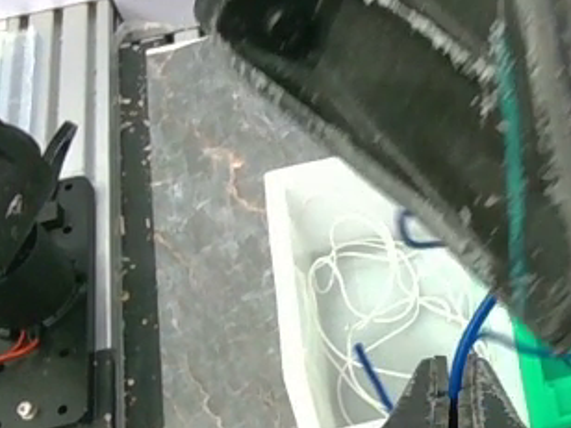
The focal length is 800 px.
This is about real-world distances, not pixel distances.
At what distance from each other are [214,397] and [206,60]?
30.8cm

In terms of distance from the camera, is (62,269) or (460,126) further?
(62,269)

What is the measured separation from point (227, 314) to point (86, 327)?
0.089 m

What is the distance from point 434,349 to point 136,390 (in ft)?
0.627

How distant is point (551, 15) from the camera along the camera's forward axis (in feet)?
0.346

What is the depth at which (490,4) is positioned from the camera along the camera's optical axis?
0.114 metres

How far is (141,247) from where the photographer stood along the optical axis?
1.970ft

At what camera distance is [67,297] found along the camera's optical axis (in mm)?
559

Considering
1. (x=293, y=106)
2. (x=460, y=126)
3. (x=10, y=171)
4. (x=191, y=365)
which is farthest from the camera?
(x=191, y=365)

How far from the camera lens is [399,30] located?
0.129m

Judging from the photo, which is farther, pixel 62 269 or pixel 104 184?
pixel 104 184

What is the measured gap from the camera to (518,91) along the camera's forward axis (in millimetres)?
108

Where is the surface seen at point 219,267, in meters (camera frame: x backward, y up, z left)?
(-0.569, -0.038, 0.041)

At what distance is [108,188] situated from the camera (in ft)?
2.083

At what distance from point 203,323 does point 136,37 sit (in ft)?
1.054

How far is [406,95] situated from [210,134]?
0.528 metres

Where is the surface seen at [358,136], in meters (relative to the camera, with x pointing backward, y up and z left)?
(-0.135, 0.013, -0.013)

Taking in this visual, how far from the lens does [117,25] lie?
77.6cm

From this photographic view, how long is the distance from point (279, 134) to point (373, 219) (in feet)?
0.474

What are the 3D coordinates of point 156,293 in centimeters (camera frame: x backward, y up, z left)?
(-57.2, -5.5, 8.3)

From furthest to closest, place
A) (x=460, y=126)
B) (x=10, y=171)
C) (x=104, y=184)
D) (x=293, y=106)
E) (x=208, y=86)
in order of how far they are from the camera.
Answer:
(x=208, y=86) → (x=104, y=184) → (x=10, y=171) → (x=293, y=106) → (x=460, y=126)

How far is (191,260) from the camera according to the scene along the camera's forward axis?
57.9 centimetres
